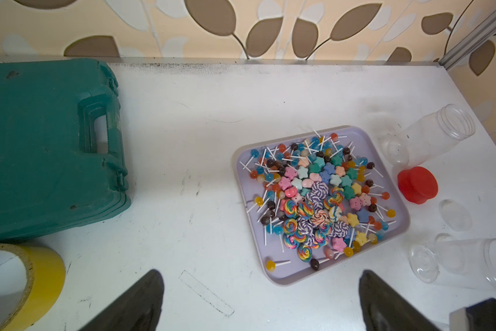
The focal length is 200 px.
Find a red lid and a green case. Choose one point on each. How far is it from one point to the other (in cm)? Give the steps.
Red lid: pixel (418, 186), depth ≈ 39.7 cm
Green case: pixel (51, 186), depth ≈ 24.1 cm
Gap in the image plane ≈ 57.5 cm
Depth gap = 39.7 - 24.1 = 15.6 cm
Distance = √(gap in the image plane² + depth gap²) = √(57.5² + 15.6²) = 59.6 cm
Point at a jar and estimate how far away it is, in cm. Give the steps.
Pixel: (445, 127)
Opposite edges: (418, 120), (440, 154)
Apparent size = √((440 - 418)² + (154 - 120)²) = 40 px
Real size ≈ 7.2 cm
Distance = focal length · real size / apparent size = 200 · 7.2 / 40 = 36.0 cm
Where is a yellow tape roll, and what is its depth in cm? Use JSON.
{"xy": [43, 264], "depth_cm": 23.1}
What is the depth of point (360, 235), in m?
0.349
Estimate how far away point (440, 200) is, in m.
0.432
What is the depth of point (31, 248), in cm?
23.2
